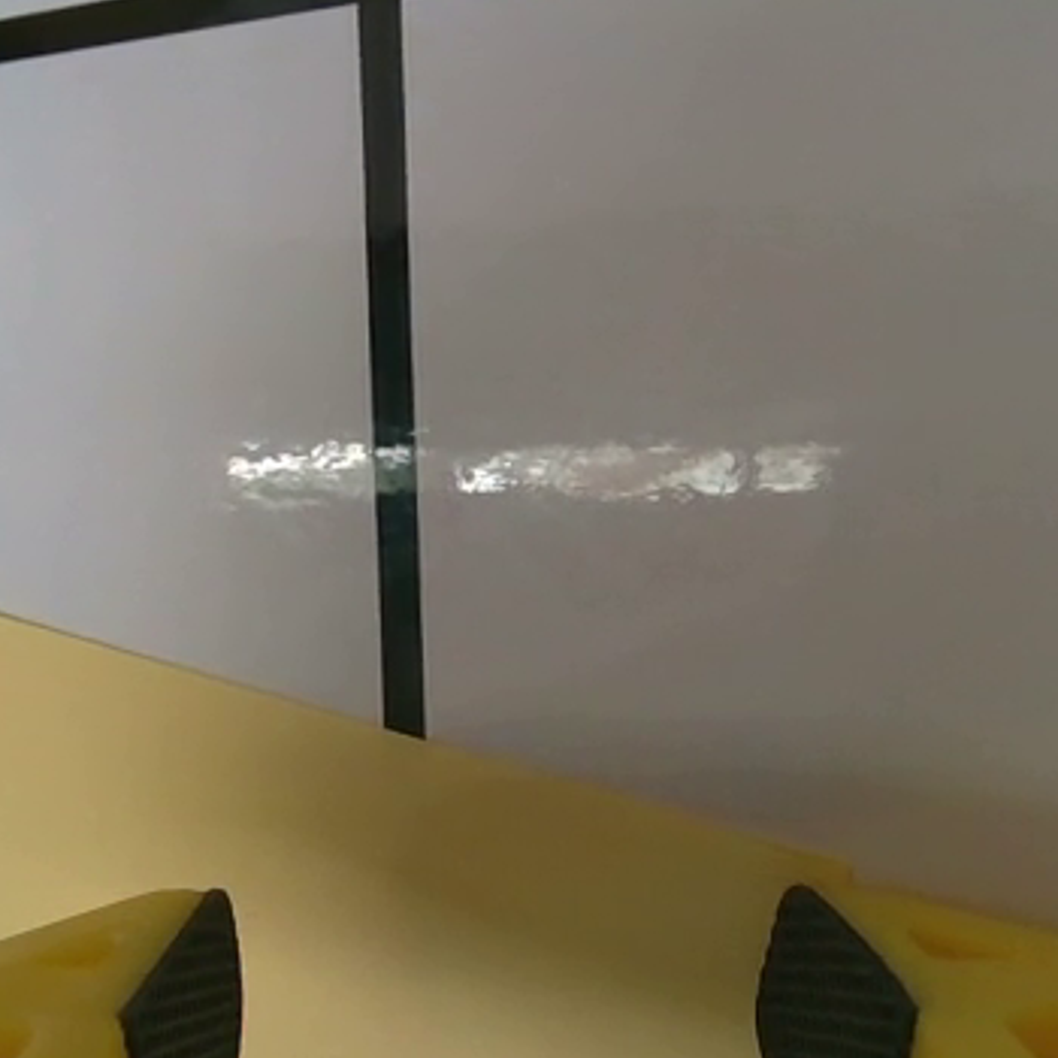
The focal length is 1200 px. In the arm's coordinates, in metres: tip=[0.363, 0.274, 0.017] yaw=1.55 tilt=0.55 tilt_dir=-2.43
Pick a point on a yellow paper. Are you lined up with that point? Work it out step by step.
Yellow paper: pixel (500, 962)
Where the gripper would land: (547, 911)
Gap right in the picture ≈ -0.005 m
Gap up in the picture ≈ -0.005 m
Picture right, in the arm's axes = (cos(yaw), sin(yaw)) = (cos(1.55), sin(1.55)) = (0.021, 1.000)
Picture up, in the arm's axes = (-sin(yaw), cos(yaw)) = (-1.000, 0.021)
Move = gap right × picture right + gap up × picture up = -0.005 × (0.021, 1.000) + (-0.005) × (-1.000, 0.021) = (0.005, -0.005) m
New position = tip + move = (0.363, 0.274) + (0.005, -0.005) = (0.368, 0.269) m
Distance to move = √(0.005² + (-0.005)²) = 0.007 m
Lined up (within 0.02 m)? 0.007 < 0.02, so yes
